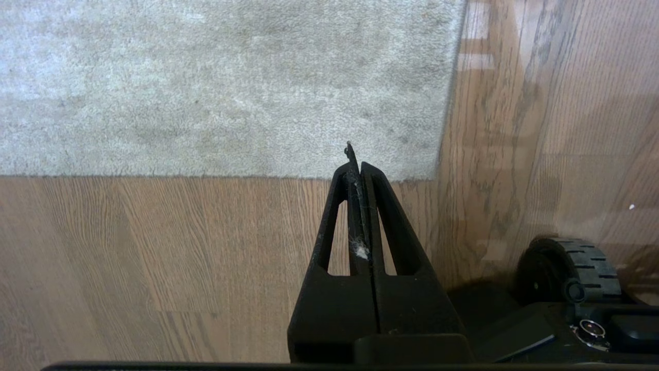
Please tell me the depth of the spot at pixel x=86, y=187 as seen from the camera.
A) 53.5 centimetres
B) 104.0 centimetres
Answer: A) 53.5 centimetres
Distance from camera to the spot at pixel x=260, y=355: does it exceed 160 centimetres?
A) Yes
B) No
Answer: B) No
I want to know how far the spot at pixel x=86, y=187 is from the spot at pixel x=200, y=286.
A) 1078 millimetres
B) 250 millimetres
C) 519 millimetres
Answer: B) 250 millimetres
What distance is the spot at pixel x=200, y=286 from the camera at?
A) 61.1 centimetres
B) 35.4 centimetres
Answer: A) 61.1 centimetres
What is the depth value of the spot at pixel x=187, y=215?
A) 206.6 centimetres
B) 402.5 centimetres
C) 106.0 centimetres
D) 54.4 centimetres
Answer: D) 54.4 centimetres
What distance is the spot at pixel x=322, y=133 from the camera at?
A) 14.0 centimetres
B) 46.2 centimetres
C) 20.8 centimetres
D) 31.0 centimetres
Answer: B) 46.2 centimetres
